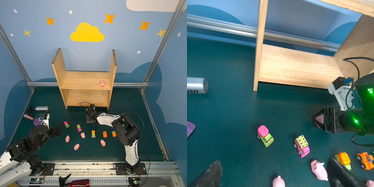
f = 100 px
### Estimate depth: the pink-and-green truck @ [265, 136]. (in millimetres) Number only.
269

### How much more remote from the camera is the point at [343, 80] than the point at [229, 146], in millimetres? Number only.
54

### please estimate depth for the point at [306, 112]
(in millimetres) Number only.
396

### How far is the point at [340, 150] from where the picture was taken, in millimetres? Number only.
342

